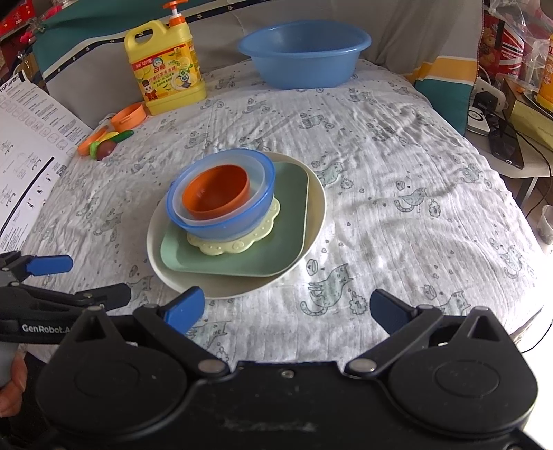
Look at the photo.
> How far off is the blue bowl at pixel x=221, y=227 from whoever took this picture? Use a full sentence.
In camera coordinates, the blue bowl at pixel x=221, y=227 has a depth of 0.197 meters.
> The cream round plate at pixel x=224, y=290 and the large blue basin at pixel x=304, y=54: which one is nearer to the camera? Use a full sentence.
Of the cream round plate at pixel x=224, y=290 and the large blue basin at pixel x=304, y=54, the lower depth value goes to the cream round plate.
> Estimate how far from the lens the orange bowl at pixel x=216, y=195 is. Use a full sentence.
From the lens, the orange bowl at pixel x=216, y=195 is about 0.246 meters away.
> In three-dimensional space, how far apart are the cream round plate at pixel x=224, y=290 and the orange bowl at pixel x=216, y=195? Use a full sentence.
The segment joining the cream round plate at pixel x=224, y=290 and the orange bowl at pixel x=216, y=195 has a length of 0.096 meters.
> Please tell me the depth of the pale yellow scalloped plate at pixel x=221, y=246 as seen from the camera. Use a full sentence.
The distance between the camera and the pale yellow scalloped plate at pixel x=221, y=246 comes out to 0.227 meters.
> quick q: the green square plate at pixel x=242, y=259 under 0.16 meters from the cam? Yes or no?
No
